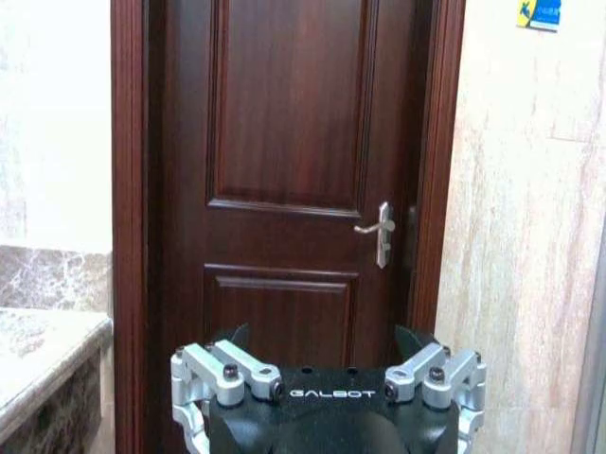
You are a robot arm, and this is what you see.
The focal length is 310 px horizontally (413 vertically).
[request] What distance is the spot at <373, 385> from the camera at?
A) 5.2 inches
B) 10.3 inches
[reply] A
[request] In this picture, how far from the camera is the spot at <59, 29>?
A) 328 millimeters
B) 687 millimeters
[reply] B
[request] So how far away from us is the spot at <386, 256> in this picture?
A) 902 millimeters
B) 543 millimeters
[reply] A
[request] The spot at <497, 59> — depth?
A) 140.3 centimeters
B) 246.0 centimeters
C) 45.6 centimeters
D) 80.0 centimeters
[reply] D
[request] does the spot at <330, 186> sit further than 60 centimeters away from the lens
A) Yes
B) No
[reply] A
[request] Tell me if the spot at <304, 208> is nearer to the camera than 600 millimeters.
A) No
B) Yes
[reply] A
